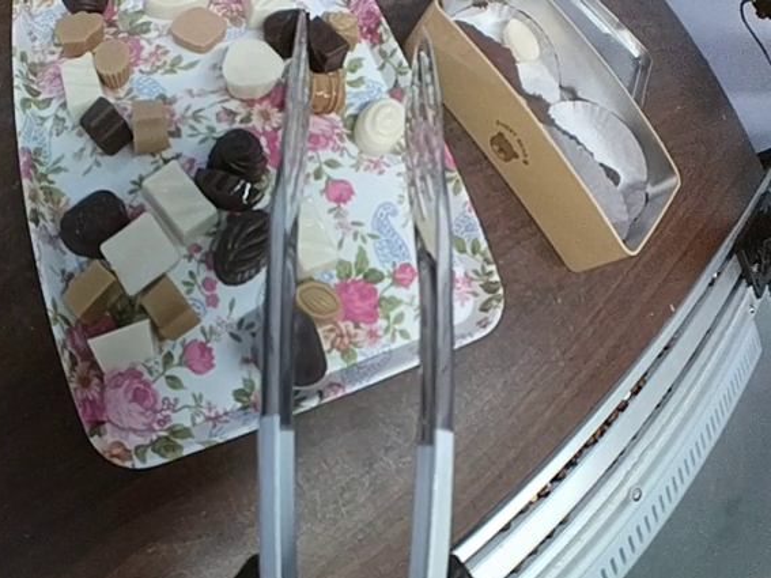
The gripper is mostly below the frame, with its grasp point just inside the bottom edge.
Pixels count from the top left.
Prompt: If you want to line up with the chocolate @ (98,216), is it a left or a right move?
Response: Left.

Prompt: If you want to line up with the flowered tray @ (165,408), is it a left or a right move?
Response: Left.

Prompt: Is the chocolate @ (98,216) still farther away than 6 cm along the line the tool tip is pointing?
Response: Yes.

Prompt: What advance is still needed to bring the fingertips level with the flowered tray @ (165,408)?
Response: 9.7 cm.

